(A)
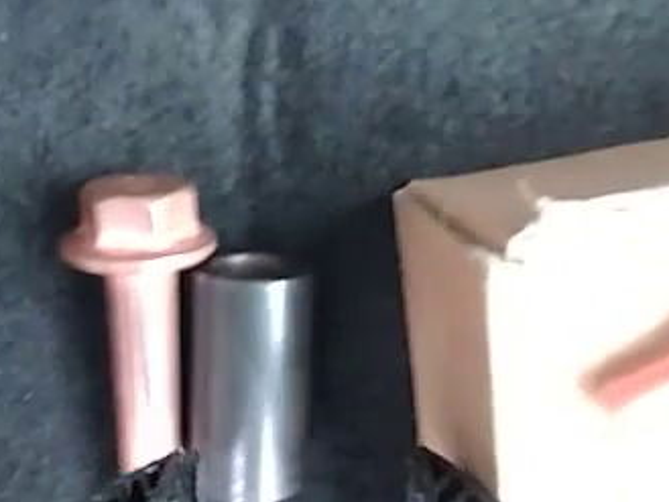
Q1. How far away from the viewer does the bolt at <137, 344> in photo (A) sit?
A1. ~5.7 inches

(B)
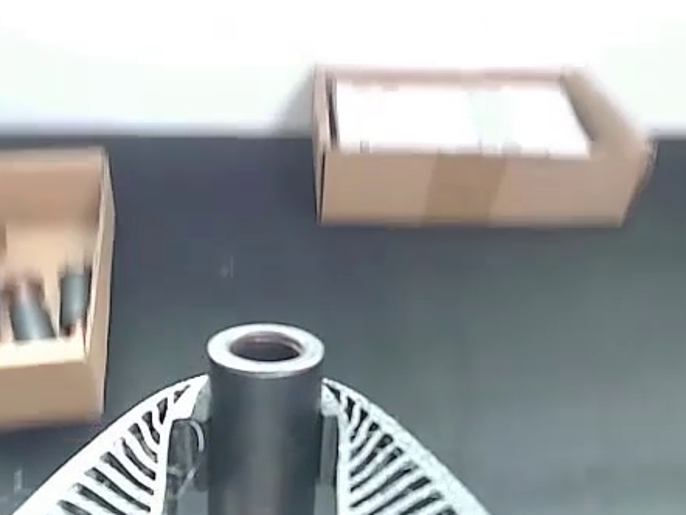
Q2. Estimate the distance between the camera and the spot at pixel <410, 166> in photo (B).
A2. ~16.0 inches

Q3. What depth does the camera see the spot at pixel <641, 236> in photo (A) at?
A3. ~6.3 inches

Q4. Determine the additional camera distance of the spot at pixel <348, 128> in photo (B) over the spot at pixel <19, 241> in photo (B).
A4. ~2.5 inches

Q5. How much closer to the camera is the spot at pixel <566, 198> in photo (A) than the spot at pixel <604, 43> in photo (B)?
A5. 14.0 inches

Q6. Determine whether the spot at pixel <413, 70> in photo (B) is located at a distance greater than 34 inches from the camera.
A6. no

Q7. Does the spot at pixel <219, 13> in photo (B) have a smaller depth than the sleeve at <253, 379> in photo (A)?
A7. no

